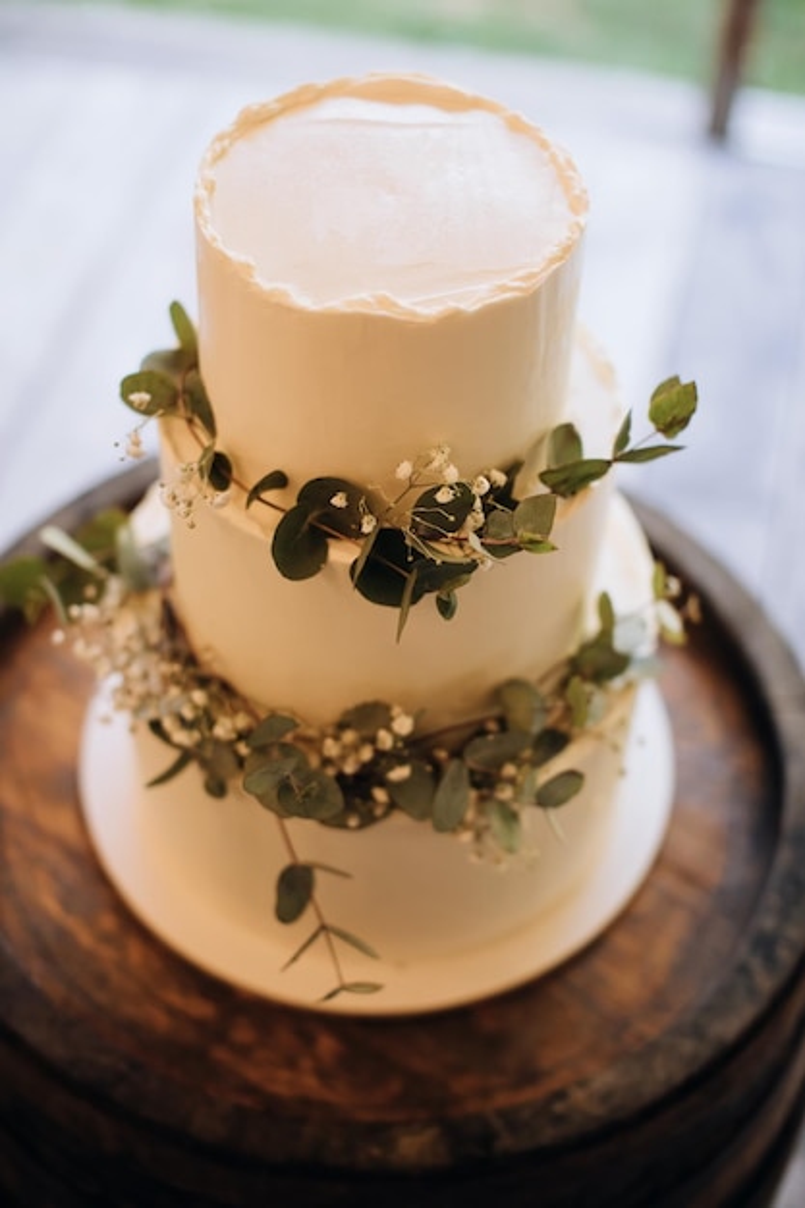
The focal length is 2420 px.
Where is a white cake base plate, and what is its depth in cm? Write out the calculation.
Location: (271, 944)
Edges: (109, 875), (636, 886)
Size in pixels = √((636 - 109)² + (886 - 875)²) = 527 px
Real size ≈ 26.4 cm
Depth = focal length × real size / size in pixels = 2420 × 26.4 / 527 = 121.2 cm
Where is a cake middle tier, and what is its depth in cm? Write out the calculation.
Location: (356, 633)
Edges: (190, 637), (595, 560)
Size in pixels = √((595 - 190)² + (637 - 560)²) = 412 px
Real size ≈ 18.7 cm
Depth = focal length × real size / size in pixels = 2420 × 18.7 / 412 = 109.8 cm
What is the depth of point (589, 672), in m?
1.147
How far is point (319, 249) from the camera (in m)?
1.014
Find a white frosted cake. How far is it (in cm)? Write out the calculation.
Location: (387, 554)
Edges: (394, 83), (394, 1002)
Size in pixels = 1002 - 83 = 919 px
Real size ≈ 40.6 cm
Depth = focal length × real size / size in pixels = 2420 × 40.6 / 919 = 106.9 cm
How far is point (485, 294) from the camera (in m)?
0.995
